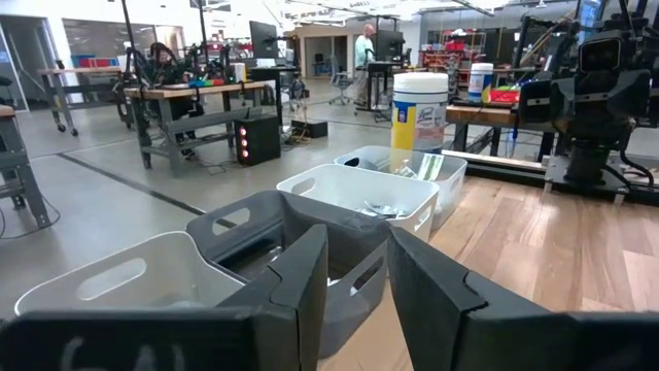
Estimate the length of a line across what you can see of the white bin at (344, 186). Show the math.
True size ≈ 20.1 cm
Opposite edges: (309, 170), (432, 213)
Size in pixels = √((432 − 309)² + (213 − 170)²) = 130 px
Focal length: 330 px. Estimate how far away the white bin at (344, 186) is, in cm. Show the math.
Distance = focal length × true size ÷ size in pixels = 330 × 20.1 ÷ 130 = 51.0 cm
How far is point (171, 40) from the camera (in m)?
4.450
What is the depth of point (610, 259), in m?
0.417
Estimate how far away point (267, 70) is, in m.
3.591
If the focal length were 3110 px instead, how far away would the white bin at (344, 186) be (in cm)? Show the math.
Distance = focal length × true size ÷ size in pixels = 3110 × 20.1 ÷ 130 = 480.9 cm
